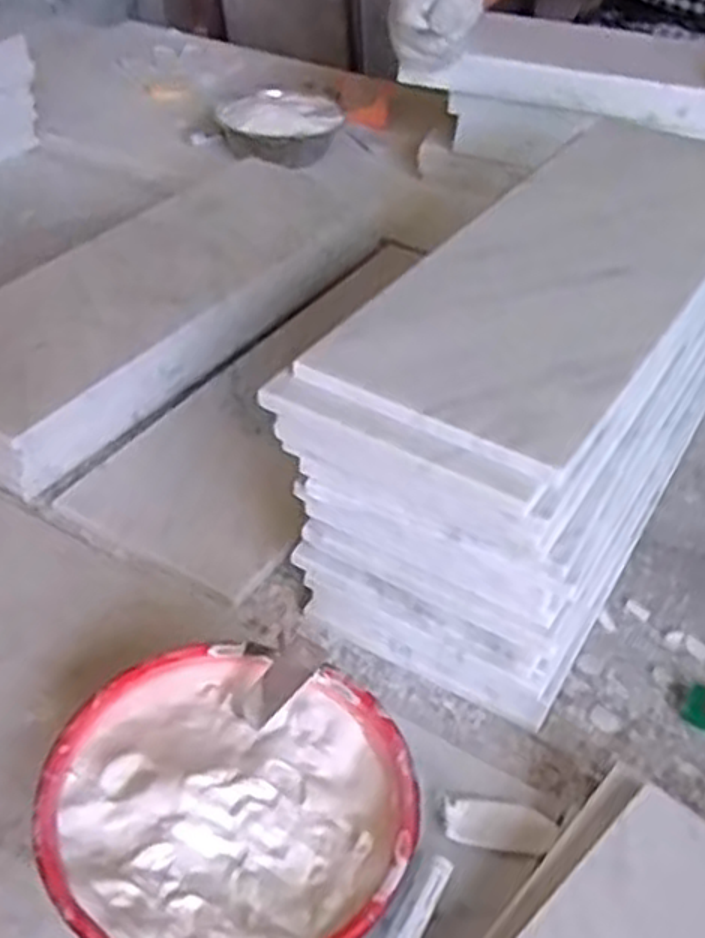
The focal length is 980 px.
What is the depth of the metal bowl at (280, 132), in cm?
109.9
